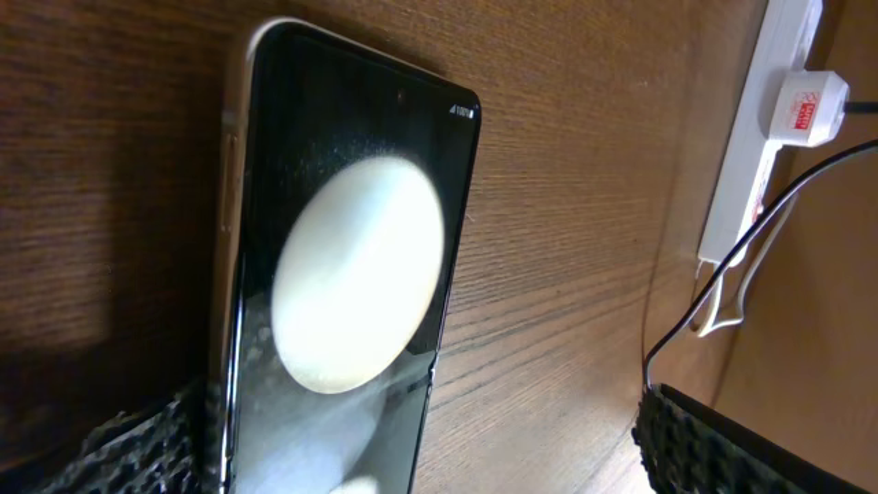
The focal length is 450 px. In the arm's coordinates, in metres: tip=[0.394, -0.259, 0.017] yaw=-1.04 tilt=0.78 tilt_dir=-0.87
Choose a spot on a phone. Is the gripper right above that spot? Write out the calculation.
Phone: at (334, 104)
Going straight down, the gripper lands at: (378, 366)
Gap right in the image ~ -0.008 m
Gap up in the image ~ 0.061 m
Image right, in the arm's axes = (cos(yaw), sin(yaw)) = (cos(-1.04), sin(-1.04)) = (0.506, -0.862)
Image up, in the arm's axes = (-sin(yaw), cos(yaw)) = (0.862, 0.506)
Move = gap right * image right + gap up * image up = -0.008 * (0.506, -0.862) + 0.061 * (0.862, 0.506) = (0.049, 0.038) m
Goal = tip + move = (0.394, -0.259) + (0.049, 0.038) = (0.443, -0.221) m
Distance to move = sqrt(0.049**2 + 0.038**2) = 0.062 m
Lined up (within 0.02 m)? 0.062 >= 0.02, so no
